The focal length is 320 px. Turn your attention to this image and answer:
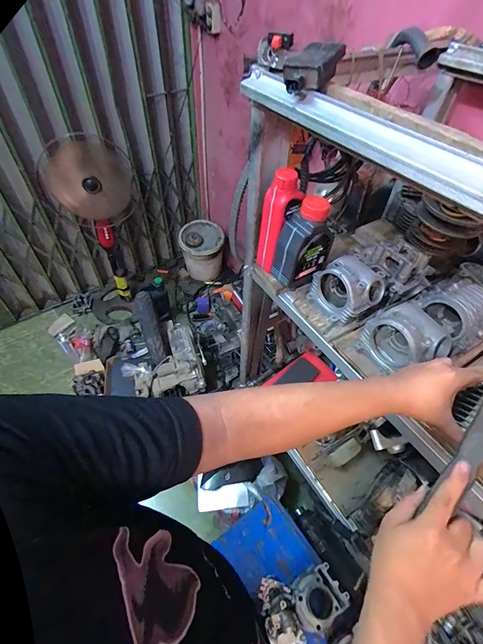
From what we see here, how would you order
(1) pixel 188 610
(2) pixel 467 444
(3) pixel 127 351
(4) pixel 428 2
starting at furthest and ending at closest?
(3) pixel 127 351 → (4) pixel 428 2 → (2) pixel 467 444 → (1) pixel 188 610

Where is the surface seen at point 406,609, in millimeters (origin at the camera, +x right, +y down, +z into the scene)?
(163, 285, 315)

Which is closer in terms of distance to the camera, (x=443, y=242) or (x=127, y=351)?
(x=443, y=242)

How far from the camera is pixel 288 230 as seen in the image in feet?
2.06

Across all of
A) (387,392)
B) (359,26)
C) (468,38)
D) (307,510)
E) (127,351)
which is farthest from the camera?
(127,351)

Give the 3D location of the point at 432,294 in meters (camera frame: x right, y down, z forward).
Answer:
(0.370, -0.053, 0.618)

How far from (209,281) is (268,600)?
5.586 feet

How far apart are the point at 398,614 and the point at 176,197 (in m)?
2.09

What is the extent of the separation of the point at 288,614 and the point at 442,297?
791mm

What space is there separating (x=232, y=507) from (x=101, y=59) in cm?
160.1

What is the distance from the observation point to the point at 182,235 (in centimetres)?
194.4

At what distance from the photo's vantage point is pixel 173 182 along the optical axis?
1.93 m

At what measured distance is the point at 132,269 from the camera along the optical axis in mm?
2267

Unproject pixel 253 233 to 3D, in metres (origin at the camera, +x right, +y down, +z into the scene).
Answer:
(0.028, -0.204, 0.734)

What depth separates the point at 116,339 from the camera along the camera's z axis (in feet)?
6.03

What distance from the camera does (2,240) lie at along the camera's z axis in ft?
5.45

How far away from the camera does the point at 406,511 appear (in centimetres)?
37.1

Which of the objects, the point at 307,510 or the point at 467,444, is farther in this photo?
the point at 307,510

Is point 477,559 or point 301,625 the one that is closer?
point 477,559

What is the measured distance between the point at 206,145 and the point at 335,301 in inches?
60.47

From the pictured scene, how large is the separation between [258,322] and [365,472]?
0.58 meters

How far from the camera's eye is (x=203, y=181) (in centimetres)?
199.1

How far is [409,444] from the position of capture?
883 millimetres
